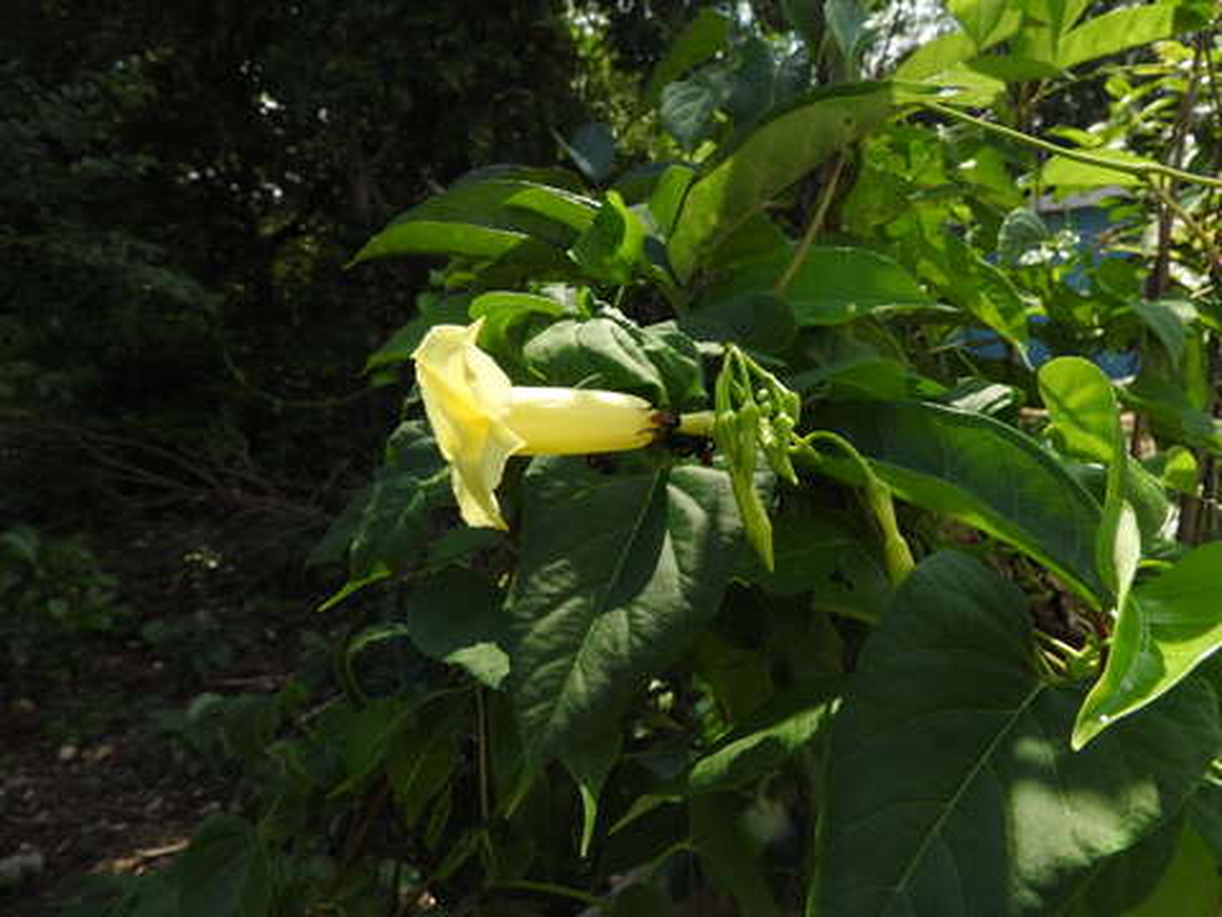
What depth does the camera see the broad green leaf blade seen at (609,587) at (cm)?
30.4
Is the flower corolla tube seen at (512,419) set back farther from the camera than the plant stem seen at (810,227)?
no
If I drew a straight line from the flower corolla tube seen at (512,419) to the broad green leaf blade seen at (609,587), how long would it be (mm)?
43
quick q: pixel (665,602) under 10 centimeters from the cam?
no
